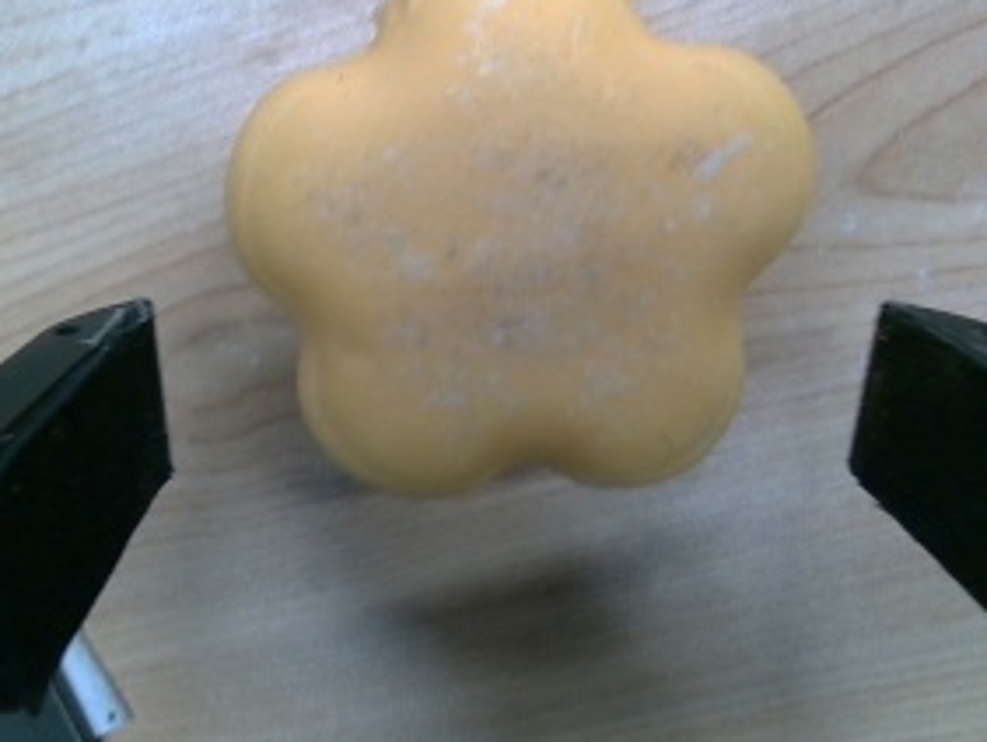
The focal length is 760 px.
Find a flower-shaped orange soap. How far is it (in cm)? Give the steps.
Position in the image: (523, 208)
Edges: (283, 85), (739, 391)
Size in the image = sqrt((739 - 283)^2 + (391 - 85)^2) = 549 px
Physical size: about 5.8 cm
Depth = focal length * physical size / size in the image = 760 * 5.8 / 549 = 8.0 cm
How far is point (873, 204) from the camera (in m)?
0.11
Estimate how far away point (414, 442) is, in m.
0.08
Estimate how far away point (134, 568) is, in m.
0.12
